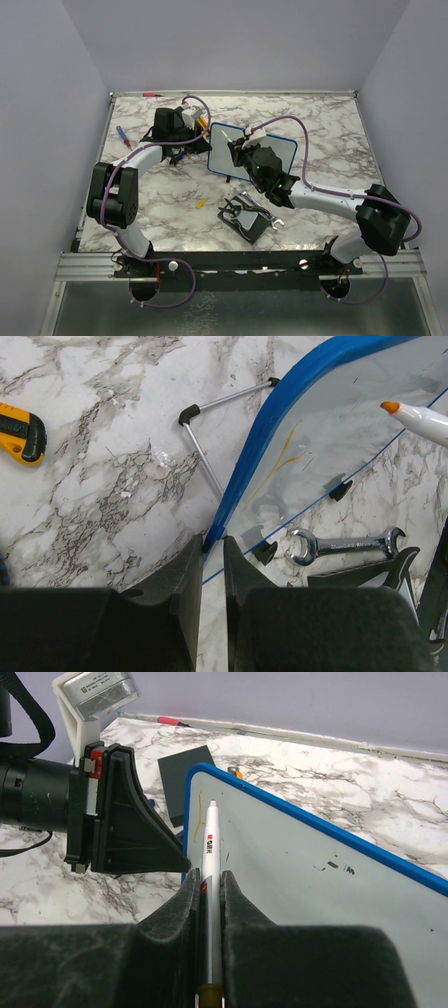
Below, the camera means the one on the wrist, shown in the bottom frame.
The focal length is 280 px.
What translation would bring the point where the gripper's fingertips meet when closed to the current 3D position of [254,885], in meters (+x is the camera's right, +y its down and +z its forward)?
(0.029, 0.016, 0.076)

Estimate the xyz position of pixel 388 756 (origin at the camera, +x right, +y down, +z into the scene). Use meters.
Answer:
(0.293, -0.155, 0.491)

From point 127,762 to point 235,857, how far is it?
0.11 meters

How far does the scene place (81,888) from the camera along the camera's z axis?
408 millimetres

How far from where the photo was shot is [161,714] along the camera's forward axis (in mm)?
683

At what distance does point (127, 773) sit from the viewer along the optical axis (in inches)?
8.16

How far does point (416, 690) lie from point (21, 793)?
0.54m

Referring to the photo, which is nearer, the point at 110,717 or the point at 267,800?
the point at 267,800

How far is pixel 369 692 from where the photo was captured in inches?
17.77

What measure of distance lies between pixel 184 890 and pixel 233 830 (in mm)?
109

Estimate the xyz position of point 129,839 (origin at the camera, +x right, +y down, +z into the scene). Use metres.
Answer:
(-0.081, -0.002, 0.231)

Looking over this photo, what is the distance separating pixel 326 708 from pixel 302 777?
149 mm

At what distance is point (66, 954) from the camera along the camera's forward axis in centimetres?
3.2

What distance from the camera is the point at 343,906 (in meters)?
0.17

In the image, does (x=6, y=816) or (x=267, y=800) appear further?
(x=6, y=816)

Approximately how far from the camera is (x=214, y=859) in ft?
0.48

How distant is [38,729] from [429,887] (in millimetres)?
260

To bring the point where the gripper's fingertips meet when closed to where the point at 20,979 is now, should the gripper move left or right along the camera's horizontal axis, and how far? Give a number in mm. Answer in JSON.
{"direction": "left", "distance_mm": 17}

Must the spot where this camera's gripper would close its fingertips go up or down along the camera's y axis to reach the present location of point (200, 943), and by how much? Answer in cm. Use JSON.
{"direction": "down", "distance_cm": 1.8}

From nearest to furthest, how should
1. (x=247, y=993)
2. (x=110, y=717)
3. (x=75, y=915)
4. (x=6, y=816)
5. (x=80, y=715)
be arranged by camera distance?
(x=247, y=993), (x=80, y=715), (x=6, y=816), (x=75, y=915), (x=110, y=717)

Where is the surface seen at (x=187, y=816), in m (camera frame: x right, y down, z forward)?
(-0.034, -0.023, 0.243)

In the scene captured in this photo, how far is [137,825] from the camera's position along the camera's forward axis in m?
0.23

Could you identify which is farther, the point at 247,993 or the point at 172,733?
the point at 172,733

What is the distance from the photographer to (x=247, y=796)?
194 millimetres

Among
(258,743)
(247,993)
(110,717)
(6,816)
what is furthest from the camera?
(110,717)

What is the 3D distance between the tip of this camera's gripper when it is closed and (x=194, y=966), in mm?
66

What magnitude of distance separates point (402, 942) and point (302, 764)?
397 mm
